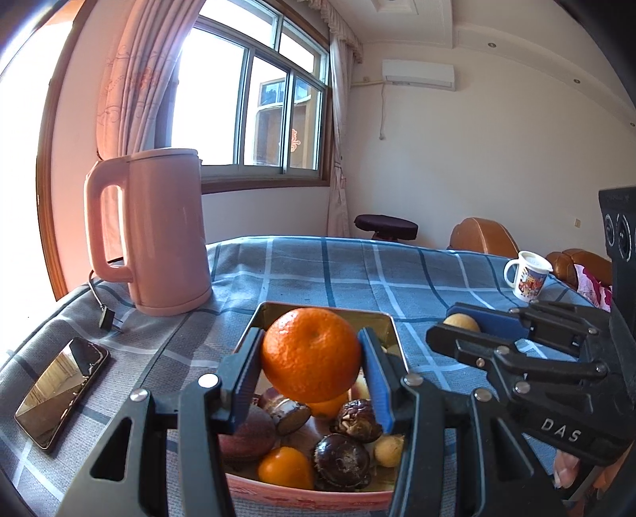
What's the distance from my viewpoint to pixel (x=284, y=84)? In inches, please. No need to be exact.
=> From the viewpoint of this photo, pixel (x=284, y=84) is 60 in away.
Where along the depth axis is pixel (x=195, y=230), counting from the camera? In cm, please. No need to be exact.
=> In camera coordinates, pixel (x=195, y=230) has a depth of 32 cm.
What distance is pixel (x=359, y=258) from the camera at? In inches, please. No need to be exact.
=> The range from the camera to pixel (x=359, y=258) is 18 in.
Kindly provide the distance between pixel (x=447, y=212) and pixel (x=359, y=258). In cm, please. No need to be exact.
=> Between pixel (x=447, y=212) and pixel (x=359, y=258), the distance is 225 cm.
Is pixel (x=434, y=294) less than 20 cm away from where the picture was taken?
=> No.
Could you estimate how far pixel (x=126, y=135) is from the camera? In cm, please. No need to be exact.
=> From the lens, pixel (x=126, y=135) is about 58 cm away.
